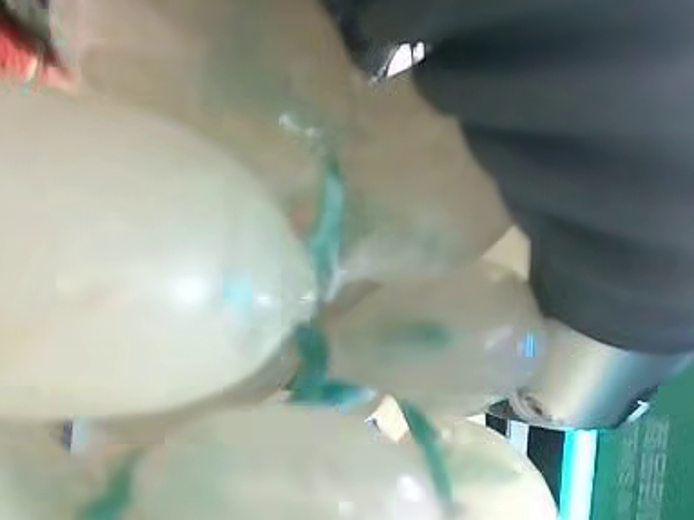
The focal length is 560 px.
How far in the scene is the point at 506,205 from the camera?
6.2 centimetres

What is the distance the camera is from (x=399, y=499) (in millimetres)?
73

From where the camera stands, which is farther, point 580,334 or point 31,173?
point 580,334

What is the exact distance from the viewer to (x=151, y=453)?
6.5cm

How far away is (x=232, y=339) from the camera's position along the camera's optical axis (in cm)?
6.1

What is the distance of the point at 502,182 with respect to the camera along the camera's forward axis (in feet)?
0.193

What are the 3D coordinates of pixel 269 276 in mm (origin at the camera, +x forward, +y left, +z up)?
(61, 9, -2)

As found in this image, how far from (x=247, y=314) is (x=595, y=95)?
0.037 metres

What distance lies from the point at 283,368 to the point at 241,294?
0.058ft

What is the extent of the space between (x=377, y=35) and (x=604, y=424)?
0.070 meters

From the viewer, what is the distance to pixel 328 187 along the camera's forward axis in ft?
0.209

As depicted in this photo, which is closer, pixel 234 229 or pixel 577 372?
pixel 234 229

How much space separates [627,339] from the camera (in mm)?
77

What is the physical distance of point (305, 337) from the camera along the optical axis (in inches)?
2.92

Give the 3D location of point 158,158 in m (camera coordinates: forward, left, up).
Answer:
(0.055, 0.018, 0.010)

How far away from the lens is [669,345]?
7.7cm

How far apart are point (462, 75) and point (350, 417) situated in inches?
1.76

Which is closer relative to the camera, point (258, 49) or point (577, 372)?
point (258, 49)

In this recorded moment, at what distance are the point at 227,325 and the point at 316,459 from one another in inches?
0.89

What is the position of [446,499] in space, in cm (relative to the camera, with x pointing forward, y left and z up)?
(8.6, -1.6, -3.7)

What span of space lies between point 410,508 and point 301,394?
0.021m
